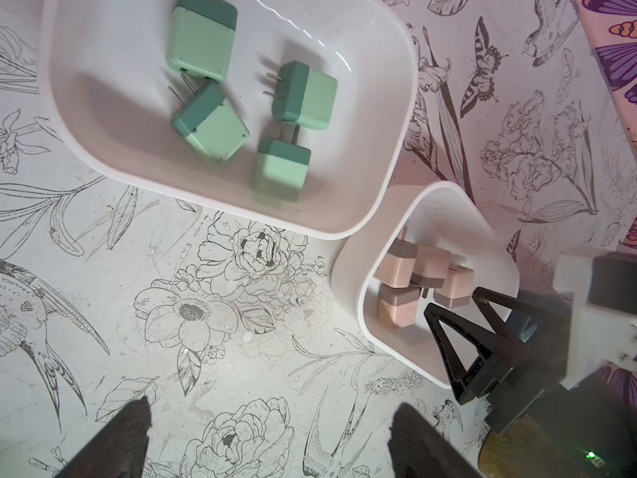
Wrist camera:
<question>Point column 178, row 52 is how far from the camera? [cm] Leave out the unit.</question>
<answer>20.3</answer>
<question>How much farther from the camera is point column 91, row 328 than point column 116, row 461? [cm] Leave out the unit.</question>
<answer>16.6</answer>
<question>Which one is less deep in the scene, point column 24, row 143 or point column 82, row 379?</question>
<answer>point column 24, row 143</answer>
<question>Estimate how far from the lens point column 266, row 191 is. [cm] Leave out the unit.</question>
<answer>26.7</answer>
